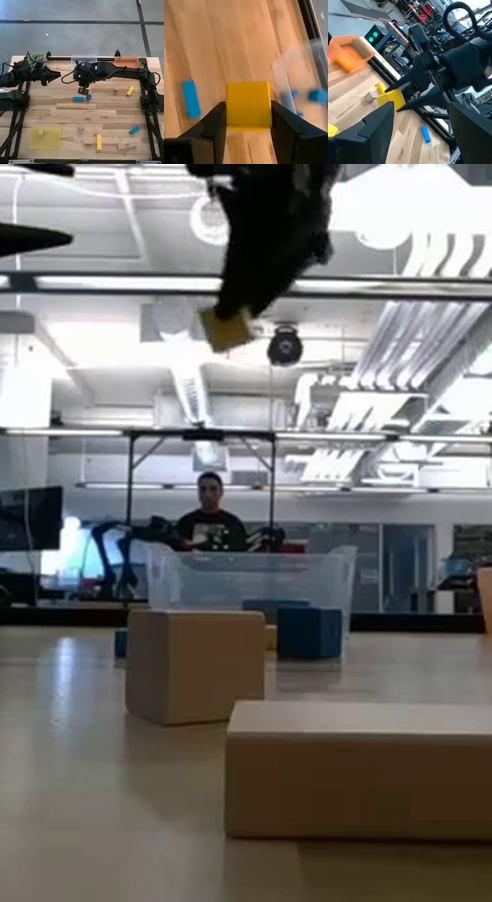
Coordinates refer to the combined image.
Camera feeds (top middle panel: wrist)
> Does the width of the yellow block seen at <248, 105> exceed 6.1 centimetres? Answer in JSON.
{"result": false}
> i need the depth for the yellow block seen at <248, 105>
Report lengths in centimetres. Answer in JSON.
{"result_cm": 9.5}
